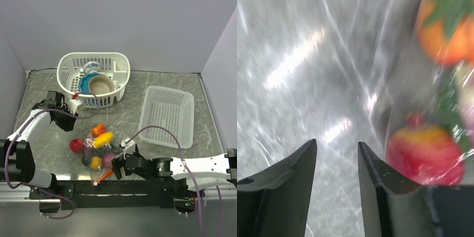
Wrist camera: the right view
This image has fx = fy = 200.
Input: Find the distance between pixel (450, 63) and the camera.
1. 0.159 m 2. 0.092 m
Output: 1. 0.159 m
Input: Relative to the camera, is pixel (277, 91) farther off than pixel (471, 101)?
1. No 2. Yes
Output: 2. Yes
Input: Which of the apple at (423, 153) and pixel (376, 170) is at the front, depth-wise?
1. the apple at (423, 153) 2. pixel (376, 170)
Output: 2. pixel (376, 170)
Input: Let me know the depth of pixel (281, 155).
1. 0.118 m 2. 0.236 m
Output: 2. 0.236 m
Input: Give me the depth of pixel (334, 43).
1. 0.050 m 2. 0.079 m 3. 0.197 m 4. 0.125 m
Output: 3. 0.197 m
